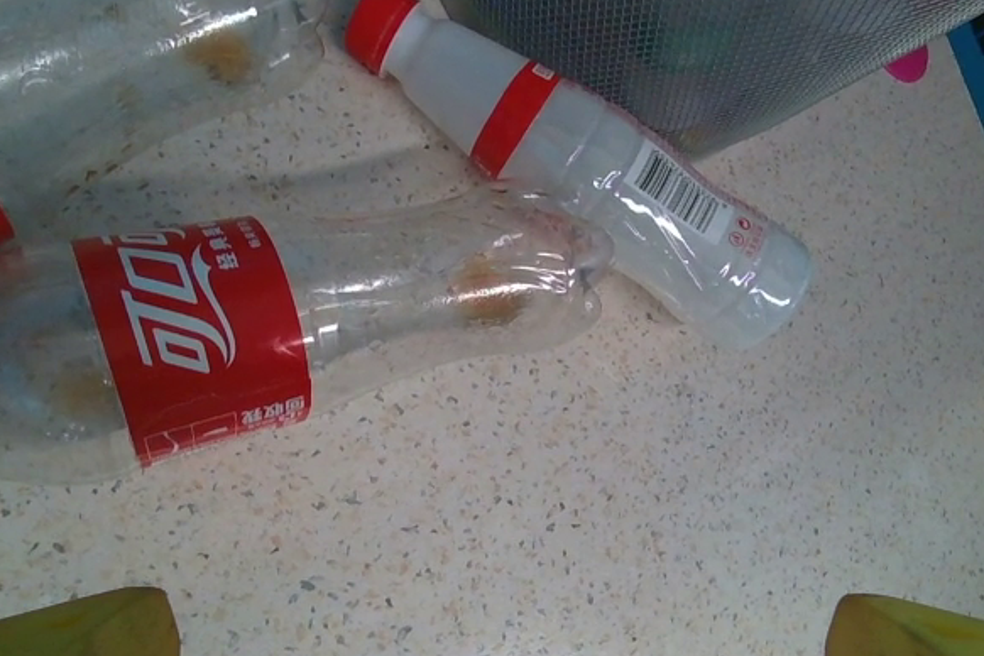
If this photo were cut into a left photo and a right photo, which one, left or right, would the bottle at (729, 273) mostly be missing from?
Left

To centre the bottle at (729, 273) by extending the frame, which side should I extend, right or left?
Right

